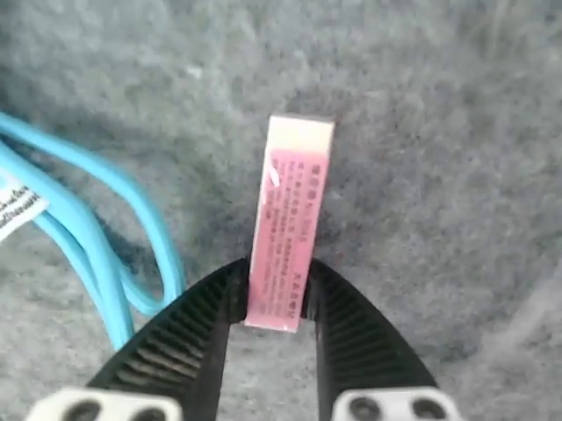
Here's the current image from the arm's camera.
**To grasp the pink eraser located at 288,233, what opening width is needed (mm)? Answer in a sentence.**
The pink eraser located at 288,233 is roughly 16 millimetres across.

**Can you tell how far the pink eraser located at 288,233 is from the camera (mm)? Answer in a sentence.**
Seen from the camera, the pink eraser located at 288,233 lies at a depth of 107 millimetres.

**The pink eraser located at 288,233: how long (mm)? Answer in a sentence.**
At full length, the pink eraser located at 288,233 measures close to 62 millimetres.

